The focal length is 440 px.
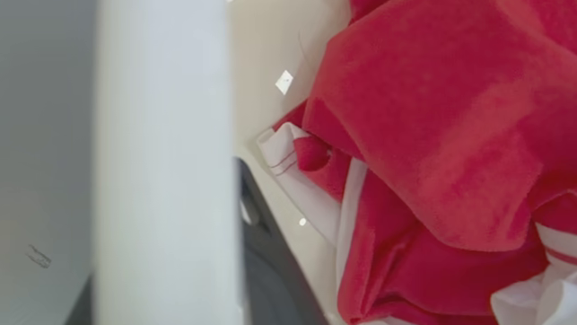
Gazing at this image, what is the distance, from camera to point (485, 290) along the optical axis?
0.201 metres

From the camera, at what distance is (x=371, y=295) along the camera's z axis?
20.8cm

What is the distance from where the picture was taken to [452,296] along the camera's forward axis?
0.201 metres

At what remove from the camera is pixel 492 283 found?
201mm

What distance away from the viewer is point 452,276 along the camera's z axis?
0.659 ft
